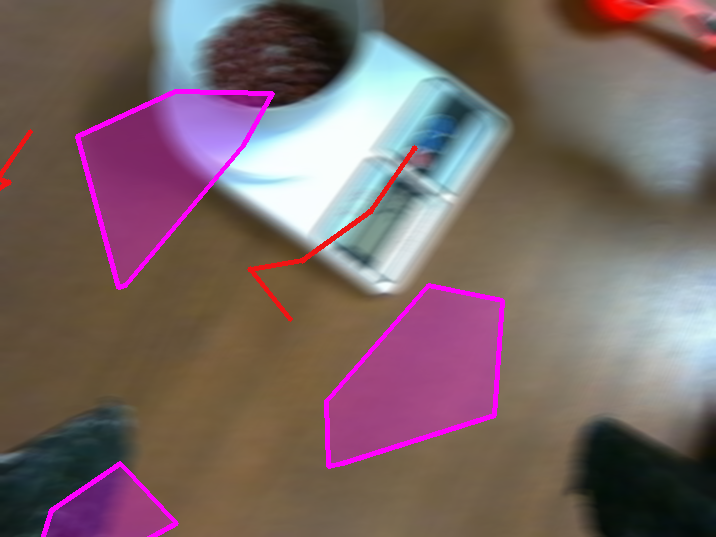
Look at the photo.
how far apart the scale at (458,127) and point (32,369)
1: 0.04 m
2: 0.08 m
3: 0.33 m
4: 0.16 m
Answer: 3
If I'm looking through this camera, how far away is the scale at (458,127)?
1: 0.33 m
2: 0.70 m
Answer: 1
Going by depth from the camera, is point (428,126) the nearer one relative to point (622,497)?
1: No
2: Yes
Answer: 1
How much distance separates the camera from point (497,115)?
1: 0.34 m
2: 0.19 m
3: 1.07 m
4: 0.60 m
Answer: 1
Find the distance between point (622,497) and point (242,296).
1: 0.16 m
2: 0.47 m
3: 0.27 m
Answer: 3
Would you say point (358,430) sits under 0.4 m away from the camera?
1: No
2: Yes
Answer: 2
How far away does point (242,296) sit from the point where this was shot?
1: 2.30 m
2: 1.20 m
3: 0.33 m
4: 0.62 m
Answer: 3
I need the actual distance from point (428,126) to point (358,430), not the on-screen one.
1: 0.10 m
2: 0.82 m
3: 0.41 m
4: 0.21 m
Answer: 4
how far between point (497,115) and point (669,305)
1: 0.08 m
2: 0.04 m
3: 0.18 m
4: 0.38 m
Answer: 3
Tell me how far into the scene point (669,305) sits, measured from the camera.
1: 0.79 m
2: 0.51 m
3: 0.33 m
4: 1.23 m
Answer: 3
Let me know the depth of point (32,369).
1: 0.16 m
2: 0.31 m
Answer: 2
